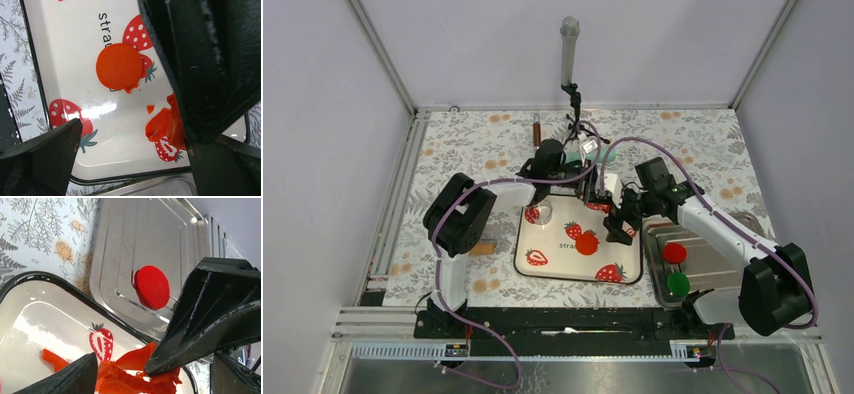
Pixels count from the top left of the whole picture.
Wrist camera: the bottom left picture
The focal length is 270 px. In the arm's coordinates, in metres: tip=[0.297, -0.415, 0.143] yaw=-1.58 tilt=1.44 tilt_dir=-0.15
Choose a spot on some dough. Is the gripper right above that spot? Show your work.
Dough: pixel (144, 382)
Going straight down, the gripper lands at: (156, 359)
Error right in the image ≈ 0.011 m (measured in the arm's xy plane; from this camera angle, the point appears left of the landing spot)
Error up in the image ≈ -0.006 m
Image right, in the arm's axes = (cos(yaw), sin(yaw)) = (cos(-1.58), sin(-1.58)) = (-0.009, -1.000)
Image up, in the arm's axes = (-sin(yaw), cos(yaw)) = (1.000, -0.009)
Move = error right × image right + error up × image up = 0.011 × (-0.009, -1.000) + (-0.006) × (1.000, -0.009) = (-0.006, -0.011) m
New position = tip + move = (0.297, -0.415) + (-0.006, -0.011) = (0.291, -0.426) m
Length of the move = √((-0.006)² + (-0.011)²) = 0.013 m
Lined up (within 0.02 m)? 0.013 < 0.02, so yes
